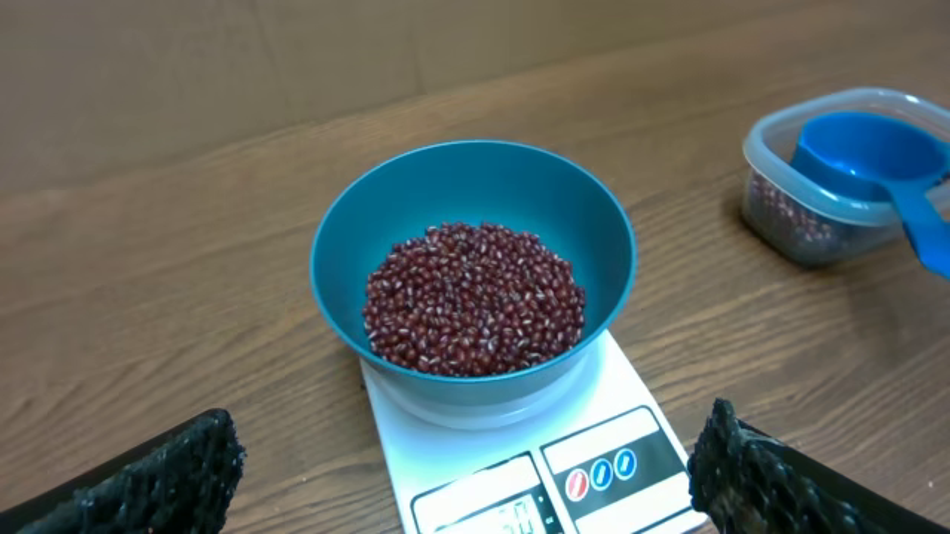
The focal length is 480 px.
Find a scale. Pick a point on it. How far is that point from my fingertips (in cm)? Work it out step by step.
Where the fingertips would meet: at (471, 439), depth ~ 9.5 cm
Scale: at (558, 462), depth ~ 25.7 cm
Ahead = object depth - fingertip depth = 25.7 - 9.5 = 16.2 cm
Right of the fingertips ~ 4.5 cm
Down from the fingertips ~ 7.0 cm
Distance = sqrt(ahead**2 + right**2 + down**2) = sqrt(16.2**2 + 4.5**2 + 7.0**2) = 18.2 cm
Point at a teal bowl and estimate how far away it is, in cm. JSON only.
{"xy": [499, 183], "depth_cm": 31.7}
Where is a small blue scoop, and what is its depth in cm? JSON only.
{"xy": [869, 156], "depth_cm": 36.7}
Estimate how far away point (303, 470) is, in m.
0.277
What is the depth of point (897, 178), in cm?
34.7
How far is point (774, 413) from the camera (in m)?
0.292
